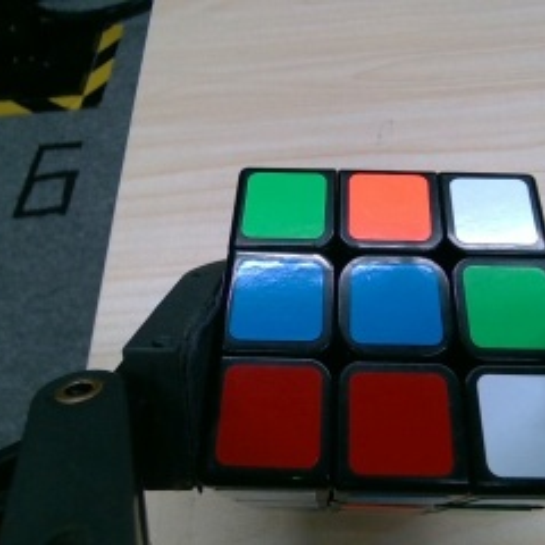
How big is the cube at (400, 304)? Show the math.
Real span ≈ 1.6 cm
Opposite edges: (346, 304), (443, 304)
Span in pixels = 443 - 346 = 97 px
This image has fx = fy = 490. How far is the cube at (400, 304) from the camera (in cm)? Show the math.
Distance = focal length * real span / span in pixels = 490 * 1.6 / 97 = 8.1 cm
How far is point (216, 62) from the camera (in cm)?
24.1
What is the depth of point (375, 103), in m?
0.222
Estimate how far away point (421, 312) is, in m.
0.080
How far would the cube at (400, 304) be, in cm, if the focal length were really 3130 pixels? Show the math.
Distance = focal length * real span / span in pixels = 3130 * 1.6 / 97 = 51.6 cm
